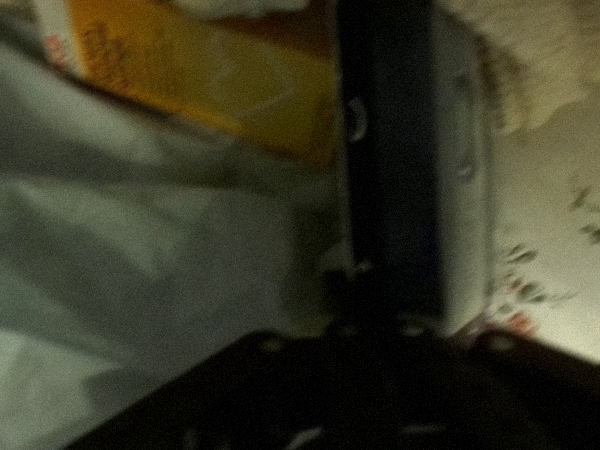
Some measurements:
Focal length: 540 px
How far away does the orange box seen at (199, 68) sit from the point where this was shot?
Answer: About 19.4 cm
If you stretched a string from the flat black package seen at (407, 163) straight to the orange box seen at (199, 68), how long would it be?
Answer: About 8.8 cm
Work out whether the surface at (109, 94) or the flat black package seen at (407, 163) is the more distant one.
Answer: The surface at (109, 94)
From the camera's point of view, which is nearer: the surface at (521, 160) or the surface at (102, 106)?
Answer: The surface at (102, 106)
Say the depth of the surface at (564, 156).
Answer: About 26.0 cm
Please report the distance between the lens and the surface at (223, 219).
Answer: About 18.1 cm
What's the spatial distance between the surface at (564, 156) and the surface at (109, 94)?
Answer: About 20.4 cm
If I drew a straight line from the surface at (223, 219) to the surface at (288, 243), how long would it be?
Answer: About 2.8 cm
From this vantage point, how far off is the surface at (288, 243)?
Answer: About 19.6 cm
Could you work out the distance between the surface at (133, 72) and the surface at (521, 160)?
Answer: About 17.7 cm
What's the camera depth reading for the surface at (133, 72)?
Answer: About 20.3 cm
